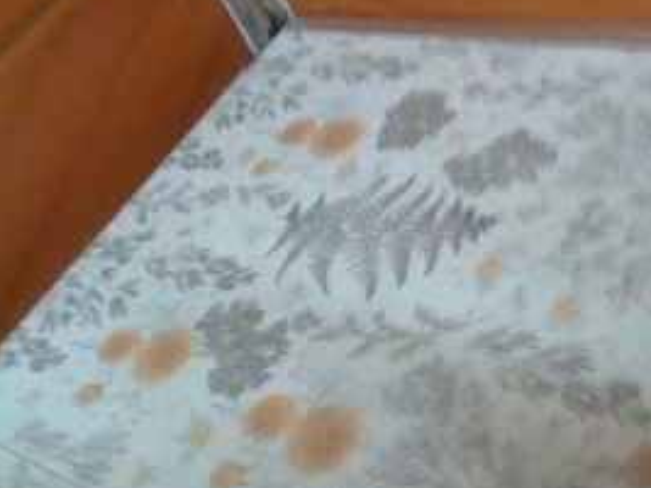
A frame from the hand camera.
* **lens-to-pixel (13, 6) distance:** 724 mm.
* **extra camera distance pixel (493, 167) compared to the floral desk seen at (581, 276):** 90 mm.
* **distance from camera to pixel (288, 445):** 502 mm.
